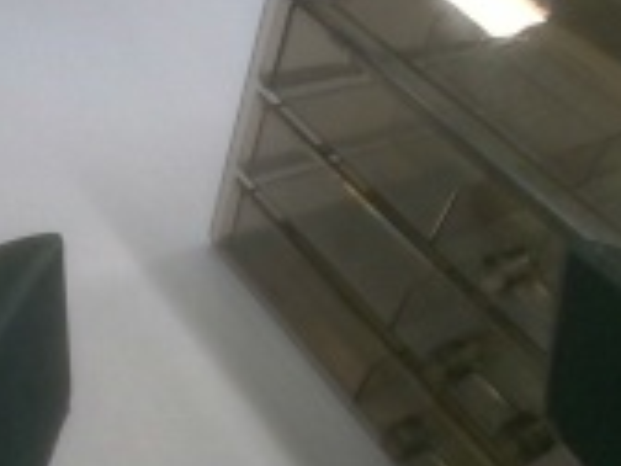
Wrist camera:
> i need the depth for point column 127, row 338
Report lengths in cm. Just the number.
25
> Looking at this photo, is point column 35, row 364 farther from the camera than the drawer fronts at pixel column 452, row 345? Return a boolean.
False
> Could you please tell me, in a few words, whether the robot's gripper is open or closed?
Open
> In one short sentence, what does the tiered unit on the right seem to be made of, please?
It seems to be made of clear plastic or glass.
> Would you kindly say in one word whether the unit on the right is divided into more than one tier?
Yes
